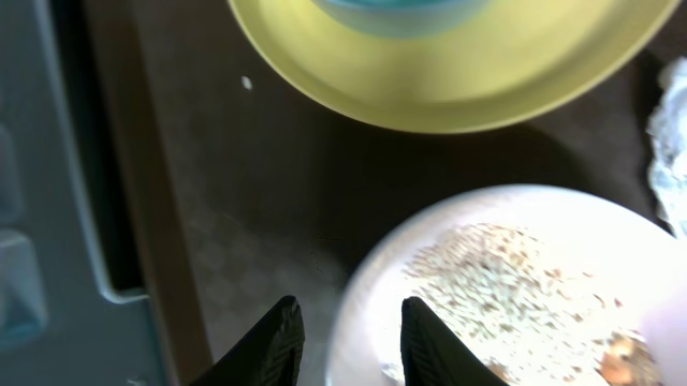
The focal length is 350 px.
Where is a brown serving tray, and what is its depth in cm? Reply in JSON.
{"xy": [146, 193], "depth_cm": 16.4}
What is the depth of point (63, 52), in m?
0.150
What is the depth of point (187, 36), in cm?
16.5
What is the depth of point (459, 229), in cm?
12.8
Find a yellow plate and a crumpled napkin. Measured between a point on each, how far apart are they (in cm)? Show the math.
Yellow plate: at (451, 75), depth ≈ 14.3 cm
Crumpled napkin: at (671, 139), depth ≈ 12.5 cm
Difference across the image ≈ 8.0 cm
Depth difference = 14.3 − 12.5 = 1.8 cm
Straight-line distance = √(difference across the image² + depth difference²) = √(8.0² + 1.8²) = 8.2 cm
